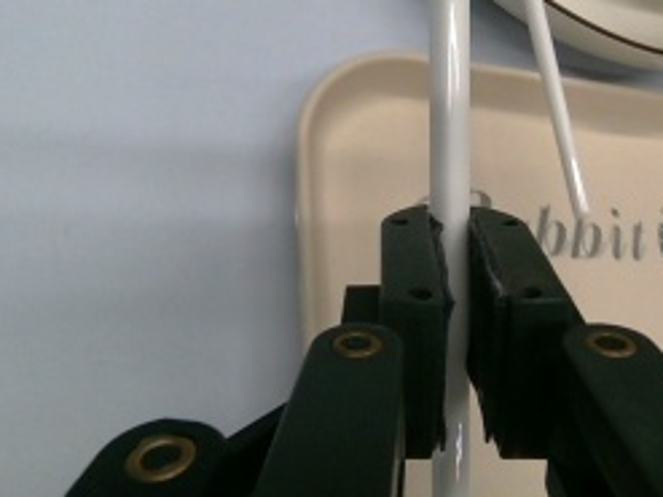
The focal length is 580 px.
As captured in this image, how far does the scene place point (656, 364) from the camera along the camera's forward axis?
6.5 cm

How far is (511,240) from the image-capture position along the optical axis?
92mm

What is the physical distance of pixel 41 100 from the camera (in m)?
0.15

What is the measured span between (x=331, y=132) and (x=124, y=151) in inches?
2.06

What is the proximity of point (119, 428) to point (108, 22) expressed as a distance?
10.4cm

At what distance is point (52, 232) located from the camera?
138mm

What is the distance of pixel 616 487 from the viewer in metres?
0.06

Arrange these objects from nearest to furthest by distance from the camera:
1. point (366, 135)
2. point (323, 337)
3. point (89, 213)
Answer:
1. point (323, 337)
2. point (89, 213)
3. point (366, 135)

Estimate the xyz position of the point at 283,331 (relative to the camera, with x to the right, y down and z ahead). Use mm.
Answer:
(-11, 20, 143)

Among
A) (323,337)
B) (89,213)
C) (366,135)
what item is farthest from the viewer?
(366,135)

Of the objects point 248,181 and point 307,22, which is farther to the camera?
point 307,22

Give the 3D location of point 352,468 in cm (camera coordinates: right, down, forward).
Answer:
(0.2, 2.1, 5.5)

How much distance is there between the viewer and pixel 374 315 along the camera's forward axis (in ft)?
0.29

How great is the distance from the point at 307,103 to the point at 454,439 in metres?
0.09

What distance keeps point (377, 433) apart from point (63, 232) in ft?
0.34

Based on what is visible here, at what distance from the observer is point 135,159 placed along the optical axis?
0.15 metres

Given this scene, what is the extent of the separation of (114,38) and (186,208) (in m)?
0.05

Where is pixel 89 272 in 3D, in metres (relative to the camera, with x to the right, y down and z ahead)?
(-0.053, 0.005, 0.137)

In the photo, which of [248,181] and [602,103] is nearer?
[248,181]

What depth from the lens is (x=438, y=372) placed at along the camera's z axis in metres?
0.08

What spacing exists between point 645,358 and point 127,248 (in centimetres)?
11.4

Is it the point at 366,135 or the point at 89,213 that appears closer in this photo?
the point at 89,213

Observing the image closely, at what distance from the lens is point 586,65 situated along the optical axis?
199 mm
